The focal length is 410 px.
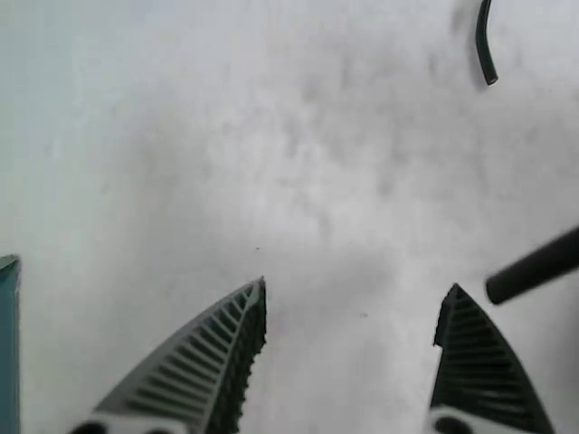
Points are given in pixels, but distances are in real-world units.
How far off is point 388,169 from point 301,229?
42 mm

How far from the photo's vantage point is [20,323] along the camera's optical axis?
0.196 meters

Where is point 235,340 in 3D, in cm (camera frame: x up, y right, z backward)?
(-3.0, -1.3, -9.9)

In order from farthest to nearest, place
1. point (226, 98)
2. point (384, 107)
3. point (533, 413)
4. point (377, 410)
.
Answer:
point (226, 98)
point (384, 107)
point (377, 410)
point (533, 413)

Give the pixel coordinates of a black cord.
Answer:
[535,268]

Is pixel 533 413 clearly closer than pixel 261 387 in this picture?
Yes

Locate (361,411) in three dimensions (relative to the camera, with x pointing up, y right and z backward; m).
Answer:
(-0.070, 0.026, -0.148)

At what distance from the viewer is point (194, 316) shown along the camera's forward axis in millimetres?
172

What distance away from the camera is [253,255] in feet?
0.558

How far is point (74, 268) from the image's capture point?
19.3 cm

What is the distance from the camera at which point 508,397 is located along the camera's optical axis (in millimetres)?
86

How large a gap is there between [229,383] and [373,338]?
0.249 feet

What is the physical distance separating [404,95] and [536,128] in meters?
0.049

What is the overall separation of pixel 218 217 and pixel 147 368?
95 millimetres

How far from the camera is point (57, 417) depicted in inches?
7.09

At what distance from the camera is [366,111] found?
169mm

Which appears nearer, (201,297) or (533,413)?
(533,413)

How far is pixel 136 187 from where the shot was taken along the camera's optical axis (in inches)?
7.56
